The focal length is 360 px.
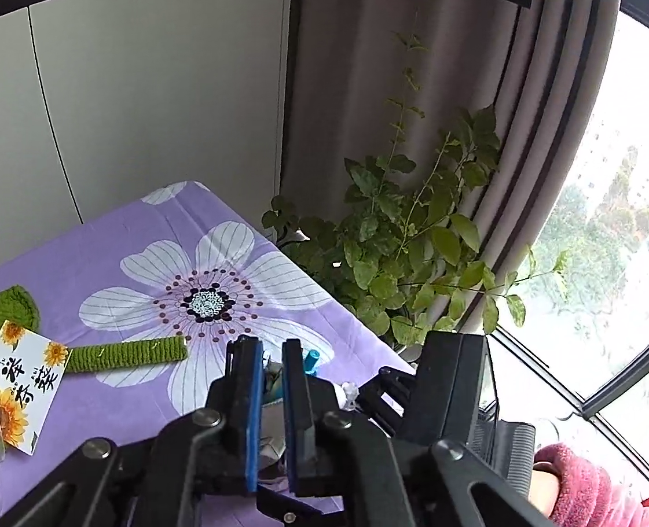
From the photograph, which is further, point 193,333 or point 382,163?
point 382,163

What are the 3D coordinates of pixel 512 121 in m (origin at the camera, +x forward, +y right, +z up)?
(0.535, 0.344, 0.248)

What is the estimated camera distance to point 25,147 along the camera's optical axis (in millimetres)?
408

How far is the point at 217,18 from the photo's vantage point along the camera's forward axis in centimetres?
54.1

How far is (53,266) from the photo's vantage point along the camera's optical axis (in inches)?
13.26

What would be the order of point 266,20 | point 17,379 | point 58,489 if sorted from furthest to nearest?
point 266,20 → point 17,379 → point 58,489

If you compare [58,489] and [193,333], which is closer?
[58,489]

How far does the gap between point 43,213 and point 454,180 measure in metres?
0.761

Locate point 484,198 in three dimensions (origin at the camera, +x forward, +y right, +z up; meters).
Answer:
(0.646, 0.319, 0.126)

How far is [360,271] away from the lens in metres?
0.536

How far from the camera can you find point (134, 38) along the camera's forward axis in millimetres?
450

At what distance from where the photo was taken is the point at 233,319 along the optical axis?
1.113ft

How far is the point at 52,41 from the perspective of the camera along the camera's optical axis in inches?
13.53

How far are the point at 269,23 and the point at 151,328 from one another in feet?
2.185

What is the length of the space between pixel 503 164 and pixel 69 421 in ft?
2.406

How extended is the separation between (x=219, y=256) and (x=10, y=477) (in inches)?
12.94

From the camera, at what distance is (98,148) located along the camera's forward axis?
52.5 cm

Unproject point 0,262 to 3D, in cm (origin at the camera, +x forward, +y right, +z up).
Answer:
(46.4, -60.8, 0.0)

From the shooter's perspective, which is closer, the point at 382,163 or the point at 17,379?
the point at 17,379

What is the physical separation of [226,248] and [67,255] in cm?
20.6

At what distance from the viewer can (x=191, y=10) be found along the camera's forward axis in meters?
0.492

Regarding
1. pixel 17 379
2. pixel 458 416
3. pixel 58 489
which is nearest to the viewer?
pixel 58 489

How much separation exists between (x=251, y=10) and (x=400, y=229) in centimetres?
53.2
